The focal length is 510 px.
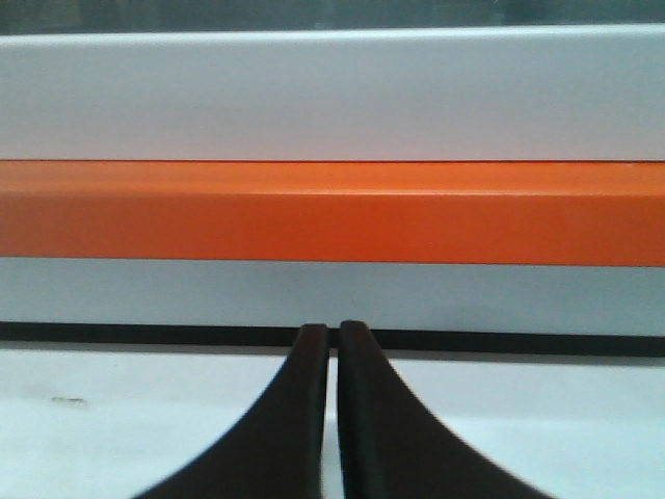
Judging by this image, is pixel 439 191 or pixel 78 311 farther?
pixel 78 311

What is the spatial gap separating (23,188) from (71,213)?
1.6 centimetres

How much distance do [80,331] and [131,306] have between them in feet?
0.085

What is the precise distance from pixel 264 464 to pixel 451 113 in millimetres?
131

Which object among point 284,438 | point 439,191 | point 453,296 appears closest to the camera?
point 284,438

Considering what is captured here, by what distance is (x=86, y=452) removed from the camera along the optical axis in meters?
0.170

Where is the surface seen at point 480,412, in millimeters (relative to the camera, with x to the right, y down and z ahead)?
(50, 62, 179)

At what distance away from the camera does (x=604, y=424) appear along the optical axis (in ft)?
0.564

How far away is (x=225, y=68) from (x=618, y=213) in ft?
0.418

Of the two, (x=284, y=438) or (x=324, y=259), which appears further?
(x=324, y=259)

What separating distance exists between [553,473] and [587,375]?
0.152 feet

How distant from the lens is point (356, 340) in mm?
106

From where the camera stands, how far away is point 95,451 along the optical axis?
6.69 inches

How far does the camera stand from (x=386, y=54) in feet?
0.517

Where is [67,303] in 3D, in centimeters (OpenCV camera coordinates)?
(-10.6, 2.8, 20.6)

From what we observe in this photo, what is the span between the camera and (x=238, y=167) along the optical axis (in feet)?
0.576

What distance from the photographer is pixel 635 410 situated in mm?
178

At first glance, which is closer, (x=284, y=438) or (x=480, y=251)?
(x=284, y=438)

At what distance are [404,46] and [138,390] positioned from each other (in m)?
0.152

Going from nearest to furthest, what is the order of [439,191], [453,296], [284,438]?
1. [284,438]
2. [439,191]
3. [453,296]

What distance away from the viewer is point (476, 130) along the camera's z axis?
0.170 metres

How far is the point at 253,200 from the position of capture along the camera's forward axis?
164mm

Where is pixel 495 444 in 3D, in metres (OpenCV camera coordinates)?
(0.053, 0.070, 0.170)
